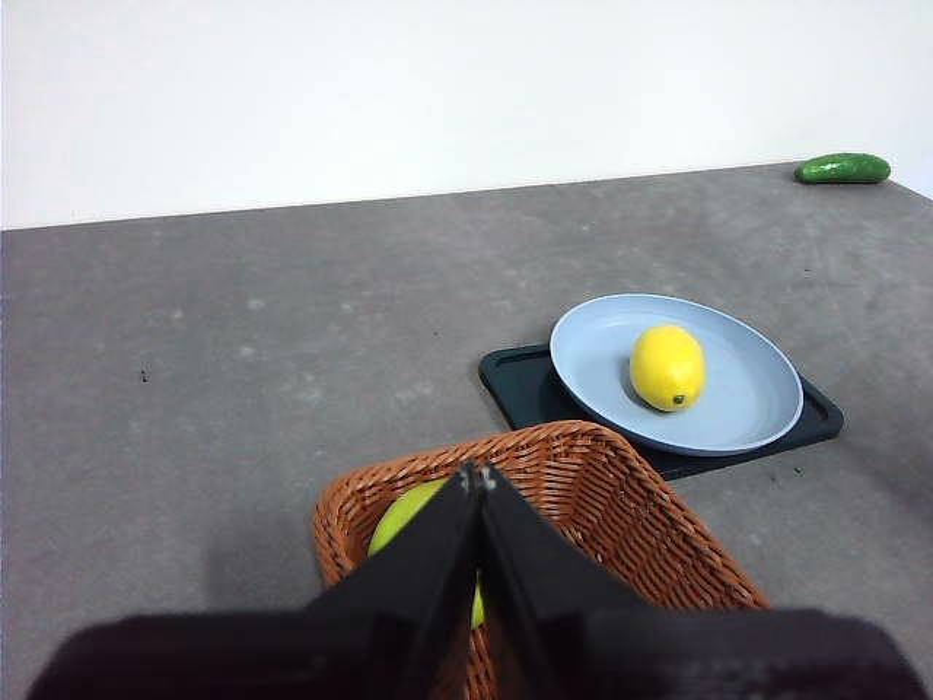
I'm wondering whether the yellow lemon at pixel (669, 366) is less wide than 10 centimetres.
Yes
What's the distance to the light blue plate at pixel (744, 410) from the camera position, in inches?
~21.3 inches
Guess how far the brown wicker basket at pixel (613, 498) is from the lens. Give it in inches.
~16.1 inches
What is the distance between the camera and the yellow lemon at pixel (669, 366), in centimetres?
~49.8 centimetres
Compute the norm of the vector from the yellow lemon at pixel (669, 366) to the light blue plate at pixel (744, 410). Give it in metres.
~0.091 metres
